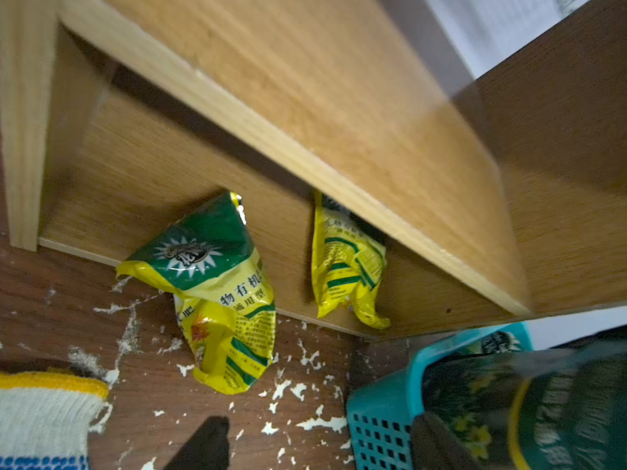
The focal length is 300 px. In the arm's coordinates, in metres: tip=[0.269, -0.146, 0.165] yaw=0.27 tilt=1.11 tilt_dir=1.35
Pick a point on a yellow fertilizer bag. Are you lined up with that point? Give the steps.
Yellow fertilizer bag: at (202, 262)
Going straight down, the gripper lands at: (154, 421)
Error right in the image ≈ -0.015 m (measured parallel to the ground, though from here the point appears right of the landing spot)
Error up in the image ≈ 0.075 m
Image right, in the arm's axes = (cos(yaw), sin(yaw)) = (cos(0.27), sin(0.27)) = (0.964, 0.267)
Image up, in the arm's axes = (-sin(yaw), cos(yaw)) = (-0.267, 0.964)
Move = error right × image right + error up × image up = -0.015 × (0.964, 0.267) + 0.075 × (-0.267, 0.964) = (-0.034, 0.068) m
New position = tip + move = (0.269, -0.146) + (-0.034, 0.068) = (0.235, -0.078) m
Length of the move = √((-0.034)² + 0.068²) = 0.076 m
Lined up (within 0.02 m)? 0.076 ≥ 0.02, so no
